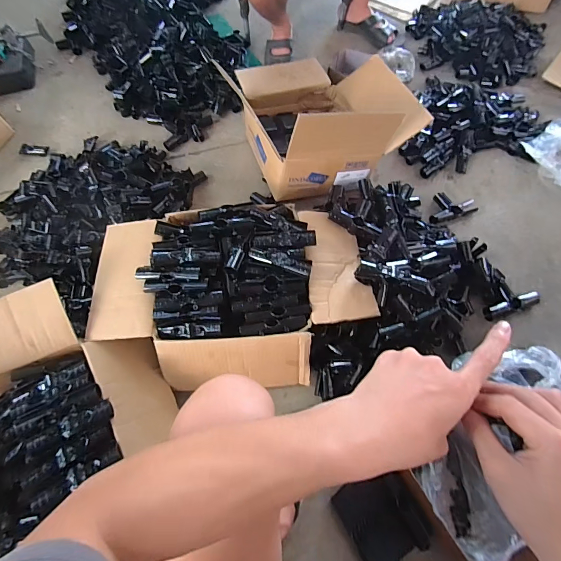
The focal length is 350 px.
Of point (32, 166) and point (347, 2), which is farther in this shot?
point (347, 2)

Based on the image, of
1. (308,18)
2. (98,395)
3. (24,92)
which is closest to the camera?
(98,395)

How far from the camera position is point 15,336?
2.109 feet

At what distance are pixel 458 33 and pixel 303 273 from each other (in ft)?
4.069

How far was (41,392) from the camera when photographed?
63.7 centimetres

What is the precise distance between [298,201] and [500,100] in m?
0.830

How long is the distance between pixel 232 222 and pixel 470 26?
1.269 meters

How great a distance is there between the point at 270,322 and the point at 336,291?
155 millimetres

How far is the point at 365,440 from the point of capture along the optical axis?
280 millimetres

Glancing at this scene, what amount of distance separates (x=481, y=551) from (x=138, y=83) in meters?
1.405

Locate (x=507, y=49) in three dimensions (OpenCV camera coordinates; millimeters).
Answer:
(849, -874, 1217)

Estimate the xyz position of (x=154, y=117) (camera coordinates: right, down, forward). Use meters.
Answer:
(-0.418, -0.540, 1.062)

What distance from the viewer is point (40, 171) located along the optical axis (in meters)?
0.965

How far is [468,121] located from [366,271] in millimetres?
723

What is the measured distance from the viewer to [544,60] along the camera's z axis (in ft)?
4.100

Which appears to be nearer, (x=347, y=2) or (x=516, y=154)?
(x=516, y=154)

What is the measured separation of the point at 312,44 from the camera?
1.346 m

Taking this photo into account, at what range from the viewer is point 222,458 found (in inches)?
11.51

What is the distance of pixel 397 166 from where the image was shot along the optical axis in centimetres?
105.3

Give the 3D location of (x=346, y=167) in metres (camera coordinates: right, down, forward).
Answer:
(0.169, -0.299, 0.873)

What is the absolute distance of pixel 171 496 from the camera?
278mm

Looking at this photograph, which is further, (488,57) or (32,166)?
(488,57)

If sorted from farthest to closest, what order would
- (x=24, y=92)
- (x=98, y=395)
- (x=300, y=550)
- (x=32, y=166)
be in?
(x=24, y=92), (x=32, y=166), (x=300, y=550), (x=98, y=395)
